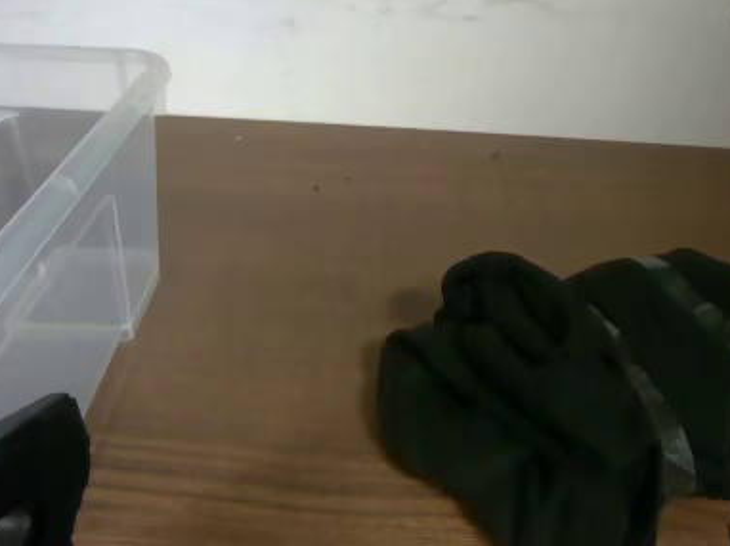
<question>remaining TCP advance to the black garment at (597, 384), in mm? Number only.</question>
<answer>131</answer>
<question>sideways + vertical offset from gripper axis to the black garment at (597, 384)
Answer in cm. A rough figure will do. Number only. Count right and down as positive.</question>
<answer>[9, 11]</answer>
